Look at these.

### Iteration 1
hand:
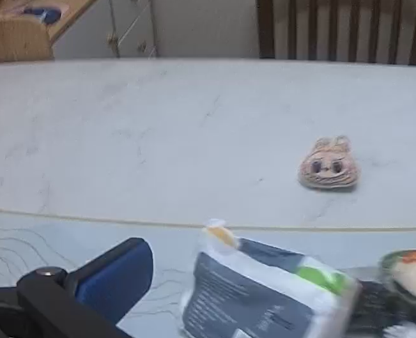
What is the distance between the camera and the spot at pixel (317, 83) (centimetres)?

About 58.8 cm


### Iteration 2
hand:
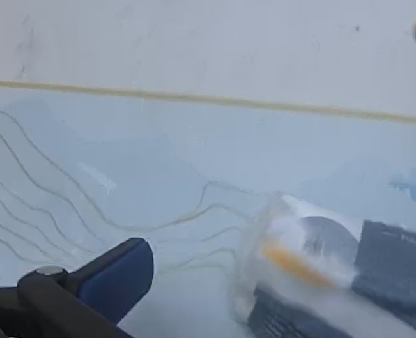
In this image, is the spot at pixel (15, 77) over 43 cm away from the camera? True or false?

False

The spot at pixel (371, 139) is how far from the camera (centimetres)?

About 23.7 cm

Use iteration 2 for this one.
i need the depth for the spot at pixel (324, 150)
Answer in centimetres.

About 23.7 cm

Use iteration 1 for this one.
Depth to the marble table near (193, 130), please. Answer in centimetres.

About 53.1 cm

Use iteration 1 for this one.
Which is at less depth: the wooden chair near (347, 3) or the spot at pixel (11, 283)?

The spot at pixel (11, 283)

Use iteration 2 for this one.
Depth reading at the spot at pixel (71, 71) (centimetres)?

About 28.6 cm

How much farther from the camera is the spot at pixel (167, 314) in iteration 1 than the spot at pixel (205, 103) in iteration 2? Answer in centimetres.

8.5 cm

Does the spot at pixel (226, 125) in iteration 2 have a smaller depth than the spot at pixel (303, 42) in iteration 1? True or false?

True

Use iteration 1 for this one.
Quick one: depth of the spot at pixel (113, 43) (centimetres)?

About 100.8 cm

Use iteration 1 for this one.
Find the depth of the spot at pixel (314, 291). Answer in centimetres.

About 25.5 cm

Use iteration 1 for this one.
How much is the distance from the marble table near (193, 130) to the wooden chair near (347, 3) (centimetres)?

About 79.5 cm

